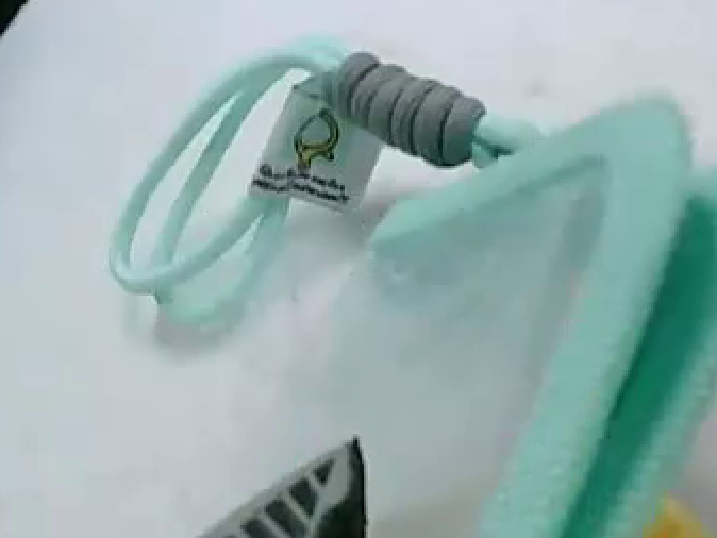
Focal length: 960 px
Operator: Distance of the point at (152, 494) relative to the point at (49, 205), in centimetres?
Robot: Roughly 13.2 cm in a straight line.
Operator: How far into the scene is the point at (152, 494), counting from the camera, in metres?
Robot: I'd estimate 0.235 m.
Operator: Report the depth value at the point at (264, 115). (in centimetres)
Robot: Estimated at 29.0 cm.
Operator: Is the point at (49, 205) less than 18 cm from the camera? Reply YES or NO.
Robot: NO
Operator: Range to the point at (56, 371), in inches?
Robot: About 11.0 in from the camera.
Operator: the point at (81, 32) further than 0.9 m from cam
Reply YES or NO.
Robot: NO
